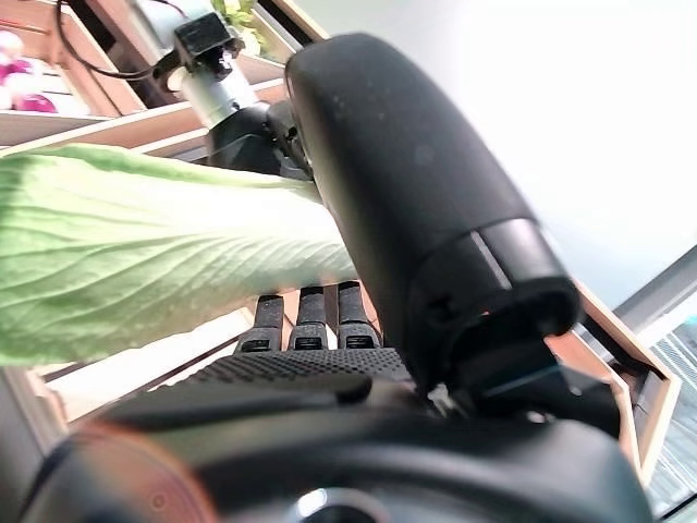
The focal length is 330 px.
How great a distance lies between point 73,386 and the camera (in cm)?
42.9

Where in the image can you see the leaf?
(141,262)

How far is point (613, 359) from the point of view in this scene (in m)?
0.788

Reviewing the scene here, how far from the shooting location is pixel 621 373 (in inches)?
28.74

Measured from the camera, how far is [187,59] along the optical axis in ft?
0.833

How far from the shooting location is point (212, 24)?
25.2cm
